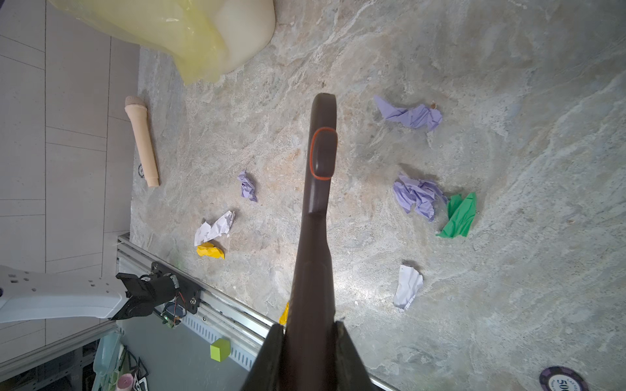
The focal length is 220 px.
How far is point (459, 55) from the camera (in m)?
0.290
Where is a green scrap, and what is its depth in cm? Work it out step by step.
Location: (461, 209)
Opposite edges: (451, 237), (465, 197)
Span in the image = √((465 - 451)² + (237 - 197)²) = 42 px
True span ≈ 5.1 cm
Depth = focal length × true span / span in the image = 220 × 5.1 / 42 = 26.7 cm
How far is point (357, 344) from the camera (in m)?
0.373
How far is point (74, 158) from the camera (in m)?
0.624
